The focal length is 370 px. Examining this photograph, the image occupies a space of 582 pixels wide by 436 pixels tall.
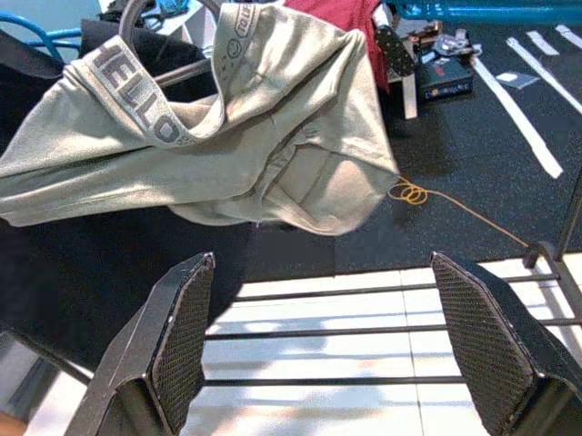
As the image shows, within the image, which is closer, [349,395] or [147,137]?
[147,137]

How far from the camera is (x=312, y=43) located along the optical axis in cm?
30.9

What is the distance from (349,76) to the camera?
0.342m

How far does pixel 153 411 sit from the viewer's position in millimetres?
67

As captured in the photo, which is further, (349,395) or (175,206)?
(349,395)

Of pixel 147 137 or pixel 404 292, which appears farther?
pixel 404 292

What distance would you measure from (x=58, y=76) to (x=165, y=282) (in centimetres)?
30.3

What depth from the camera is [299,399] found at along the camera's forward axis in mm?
806

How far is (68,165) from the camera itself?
0.268 metres

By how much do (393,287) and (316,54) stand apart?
0.746 m

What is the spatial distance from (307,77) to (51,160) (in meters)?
0.210

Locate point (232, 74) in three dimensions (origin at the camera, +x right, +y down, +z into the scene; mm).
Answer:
(-45, -110, 285)

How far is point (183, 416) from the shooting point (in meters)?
0.092

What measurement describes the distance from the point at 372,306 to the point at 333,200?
63.3cm

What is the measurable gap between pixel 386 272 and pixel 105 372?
3.205 feet

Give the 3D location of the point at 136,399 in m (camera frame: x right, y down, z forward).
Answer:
(-0.027, 0.033, 0.065)

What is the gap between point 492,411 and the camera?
79mm

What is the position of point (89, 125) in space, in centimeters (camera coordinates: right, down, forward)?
(-14.2, -6.3, 26.0)

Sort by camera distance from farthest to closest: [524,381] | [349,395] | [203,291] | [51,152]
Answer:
1. [349,395]
2. [51,152]
3. [203,291]
4. [524,381]

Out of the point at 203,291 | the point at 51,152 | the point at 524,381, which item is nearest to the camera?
the point at 524,381

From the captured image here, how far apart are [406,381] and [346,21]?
42.25 inches

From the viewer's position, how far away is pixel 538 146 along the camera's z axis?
1193 millimetres

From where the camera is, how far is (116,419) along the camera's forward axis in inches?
2.49
